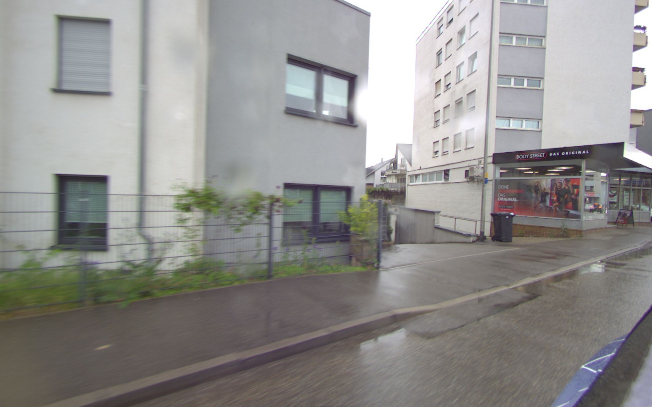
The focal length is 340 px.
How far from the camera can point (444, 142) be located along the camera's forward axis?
3040 centimetres

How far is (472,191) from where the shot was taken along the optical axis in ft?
70.9

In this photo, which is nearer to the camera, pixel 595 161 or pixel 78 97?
pixel 78 97

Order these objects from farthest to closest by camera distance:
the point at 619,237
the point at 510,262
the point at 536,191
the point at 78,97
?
the point at 536,191 > the point at 619,237 > the point at 510,262 > the point at 78,97

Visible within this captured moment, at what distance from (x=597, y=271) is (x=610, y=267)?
94 cm

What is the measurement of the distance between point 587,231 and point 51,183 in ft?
60.1

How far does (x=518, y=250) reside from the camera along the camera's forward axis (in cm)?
973

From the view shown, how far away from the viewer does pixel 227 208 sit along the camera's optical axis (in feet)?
15.6

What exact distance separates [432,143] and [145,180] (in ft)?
99.4

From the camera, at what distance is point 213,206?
4.65 m

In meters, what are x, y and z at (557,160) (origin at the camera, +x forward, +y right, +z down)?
(15.68, 10.98, -1.76)

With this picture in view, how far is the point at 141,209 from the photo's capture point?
630cm

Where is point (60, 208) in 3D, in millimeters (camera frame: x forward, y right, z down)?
(6434, -4974, 165)

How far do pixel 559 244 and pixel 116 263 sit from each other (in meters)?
12.8

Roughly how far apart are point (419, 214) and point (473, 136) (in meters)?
10.3

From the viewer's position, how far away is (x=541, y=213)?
51.6ft

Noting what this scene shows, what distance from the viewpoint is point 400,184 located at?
171 ft

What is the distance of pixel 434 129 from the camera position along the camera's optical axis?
32.3 m

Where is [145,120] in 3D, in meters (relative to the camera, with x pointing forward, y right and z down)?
(6.30, -3.29, -1.43)

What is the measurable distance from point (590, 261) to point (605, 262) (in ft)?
1.71

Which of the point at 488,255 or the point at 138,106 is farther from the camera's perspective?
the point at 488,255

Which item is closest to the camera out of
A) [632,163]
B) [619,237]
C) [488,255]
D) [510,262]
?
[510,262]
